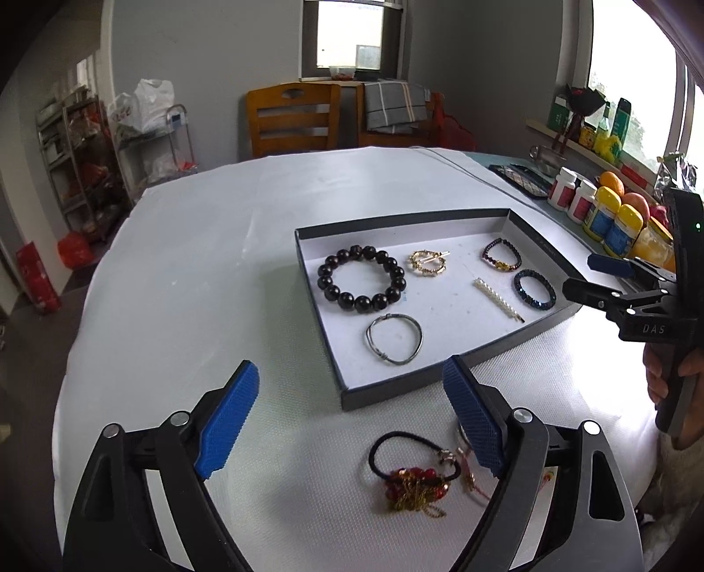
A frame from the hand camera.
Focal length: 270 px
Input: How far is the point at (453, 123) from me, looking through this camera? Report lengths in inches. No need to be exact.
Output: 40
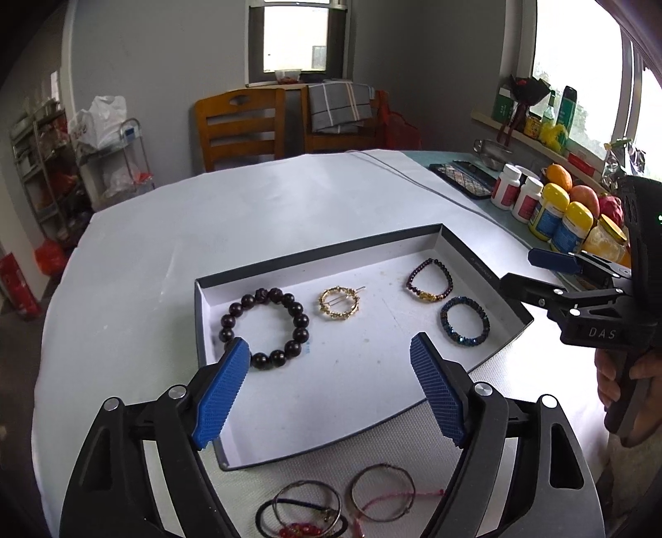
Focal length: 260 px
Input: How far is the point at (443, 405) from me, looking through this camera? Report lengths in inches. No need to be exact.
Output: 3
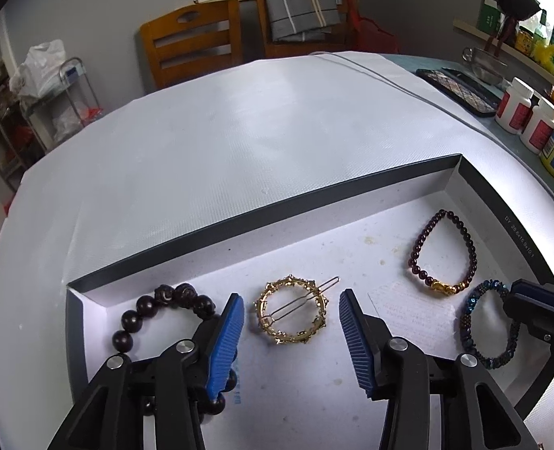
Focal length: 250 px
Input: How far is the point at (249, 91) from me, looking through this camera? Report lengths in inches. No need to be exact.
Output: 12
